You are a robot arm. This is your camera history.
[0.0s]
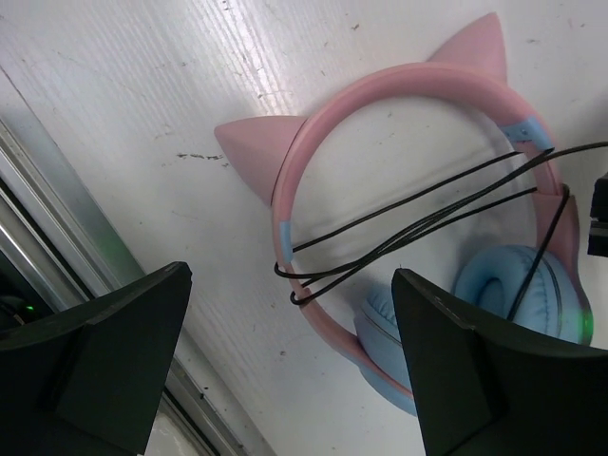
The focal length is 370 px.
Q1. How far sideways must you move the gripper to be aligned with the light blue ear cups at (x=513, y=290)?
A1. 4.8 inches right.

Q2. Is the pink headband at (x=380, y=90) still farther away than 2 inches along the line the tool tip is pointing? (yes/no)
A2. Yes.

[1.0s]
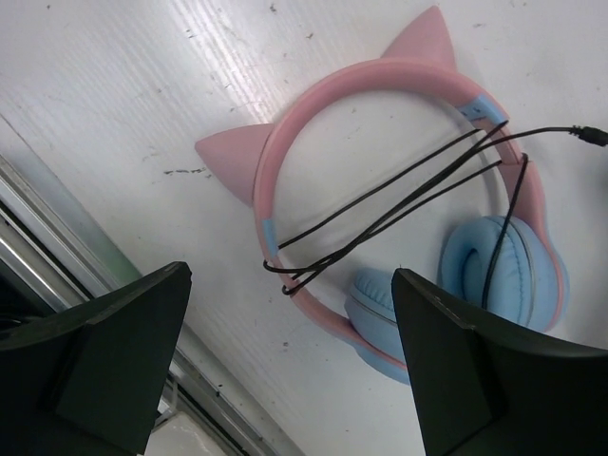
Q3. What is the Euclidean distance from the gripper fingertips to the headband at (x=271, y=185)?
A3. 3.2 inches.

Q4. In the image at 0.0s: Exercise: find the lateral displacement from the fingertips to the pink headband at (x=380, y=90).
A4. 1.8 inches right.

